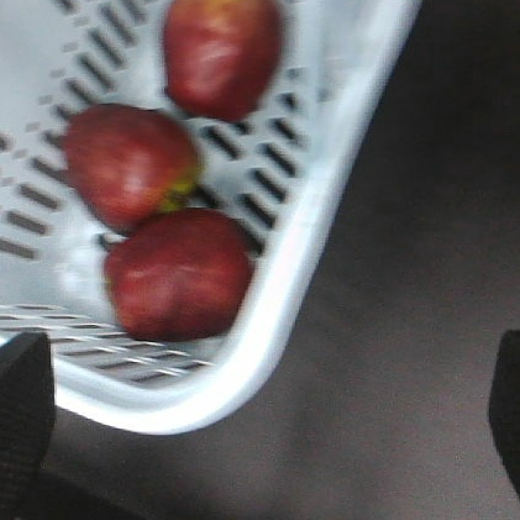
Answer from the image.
Question: Distance between end-effector fingertips and the dark red apple at pixel [178, 277], in cm? Answer in JSON.
Answer: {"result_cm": 19.3}

